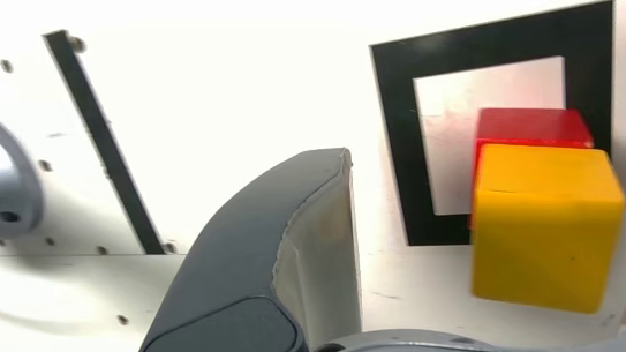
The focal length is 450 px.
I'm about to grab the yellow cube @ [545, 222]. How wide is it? 3.9 centimeters
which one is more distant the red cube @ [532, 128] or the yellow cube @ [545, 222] the red cube
